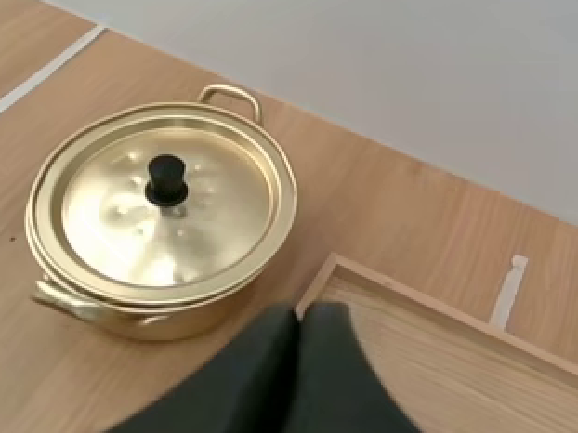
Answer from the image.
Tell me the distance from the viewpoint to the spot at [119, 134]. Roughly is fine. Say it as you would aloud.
fifty-two centimetres
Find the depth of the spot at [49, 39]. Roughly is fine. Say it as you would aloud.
seventy centimetres
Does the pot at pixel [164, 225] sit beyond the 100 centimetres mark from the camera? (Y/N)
N
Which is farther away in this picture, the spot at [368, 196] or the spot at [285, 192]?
the spot at [368, 196]
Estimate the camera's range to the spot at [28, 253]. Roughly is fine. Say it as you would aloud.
fifty-four centimetres
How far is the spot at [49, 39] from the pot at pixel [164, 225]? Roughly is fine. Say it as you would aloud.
thirty-two centimetres
